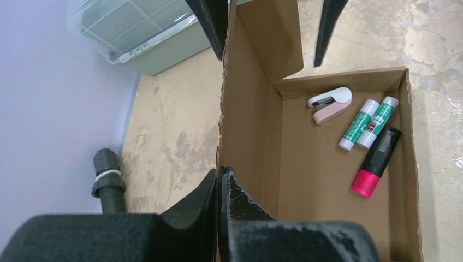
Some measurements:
What size is the black-and-pink marker at (377, 161) along its longest edge? Use mm. Number only.
102

Camera distance of the pink-and-white stapler at (330, 104)? Use mm. Number only.
365

What is the direct line distance between the black-and-pink marker at (377, 161) and the pink-and-white stapler at (330, 104)? Use mm. Number only.
106

Looking at this photo, what's the depth of the black-and-pink marker at (377, 161)? Use mm. Number only.
320

